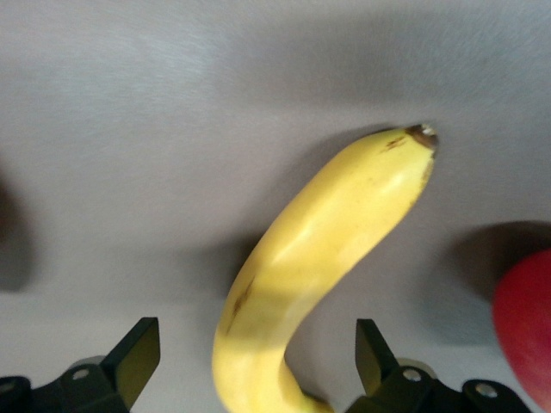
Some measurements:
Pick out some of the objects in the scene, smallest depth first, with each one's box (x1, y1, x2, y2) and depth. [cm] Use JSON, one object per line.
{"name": "yellow banana", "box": [213, 126, 437, 413], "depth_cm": 12.4}
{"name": "red apple", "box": [492, 250, 551, 413], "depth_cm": 13.5}

